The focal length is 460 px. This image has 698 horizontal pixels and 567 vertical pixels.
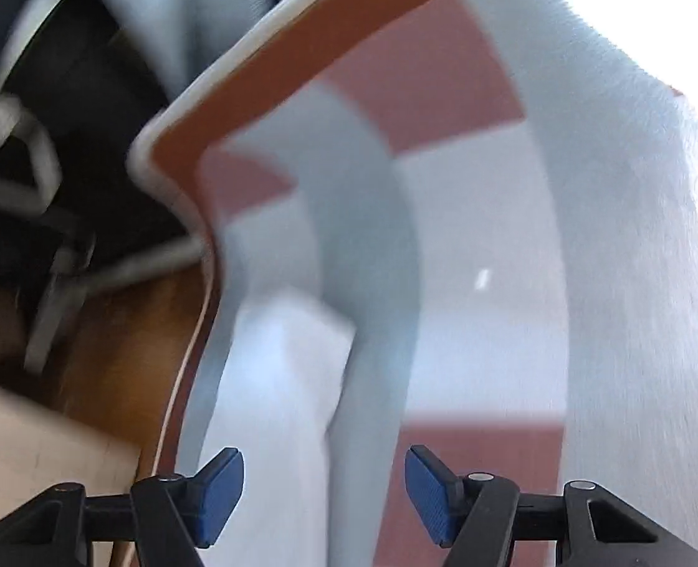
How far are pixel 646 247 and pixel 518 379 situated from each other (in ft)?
0.264

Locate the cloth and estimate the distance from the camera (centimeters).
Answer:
[279,407], 20.5 centimeters

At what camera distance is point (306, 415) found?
0.659ft

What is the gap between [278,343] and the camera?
0.219 metres

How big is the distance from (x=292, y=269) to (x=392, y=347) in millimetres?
91

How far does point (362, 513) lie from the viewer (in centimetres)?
17.1

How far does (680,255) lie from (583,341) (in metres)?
0.059

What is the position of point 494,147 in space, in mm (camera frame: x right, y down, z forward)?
(80, -77, 238)

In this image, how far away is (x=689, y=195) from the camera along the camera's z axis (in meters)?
0.163

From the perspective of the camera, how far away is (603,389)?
0.146 m

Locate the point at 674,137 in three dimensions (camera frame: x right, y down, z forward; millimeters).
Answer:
(163, -80, 180)

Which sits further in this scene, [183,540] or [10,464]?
[10,464]

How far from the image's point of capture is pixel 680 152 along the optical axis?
17.5cm

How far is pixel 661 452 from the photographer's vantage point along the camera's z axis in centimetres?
12.2

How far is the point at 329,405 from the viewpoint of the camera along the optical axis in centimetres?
20.6

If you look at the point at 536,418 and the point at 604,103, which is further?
the point at 604,103

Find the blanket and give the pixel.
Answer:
[485, 232]

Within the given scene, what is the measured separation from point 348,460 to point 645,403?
125mm

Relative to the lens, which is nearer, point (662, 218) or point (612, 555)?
point (612, 555)
